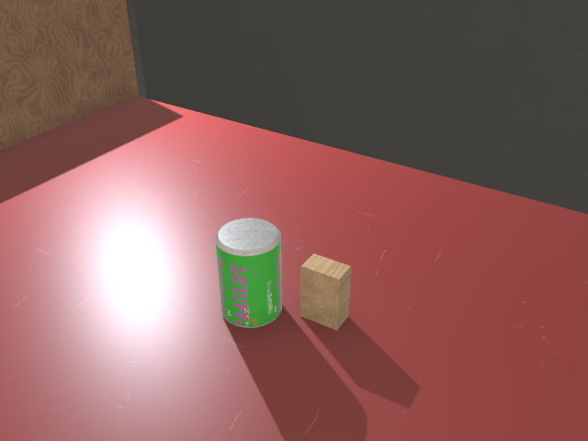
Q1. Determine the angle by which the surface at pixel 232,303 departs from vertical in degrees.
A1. roughly 0 degrees

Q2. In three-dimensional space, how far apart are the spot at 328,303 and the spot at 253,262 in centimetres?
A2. roughly 10.3 centimeters

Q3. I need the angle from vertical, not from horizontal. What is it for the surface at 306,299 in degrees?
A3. roughly 0 degrees

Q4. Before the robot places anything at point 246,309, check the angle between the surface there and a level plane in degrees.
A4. roughly 90 degrees

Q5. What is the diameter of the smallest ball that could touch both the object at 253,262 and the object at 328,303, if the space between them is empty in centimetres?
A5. roughly 2.3 centimeters

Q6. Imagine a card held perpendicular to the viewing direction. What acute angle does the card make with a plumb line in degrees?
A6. roughly 32 degrees

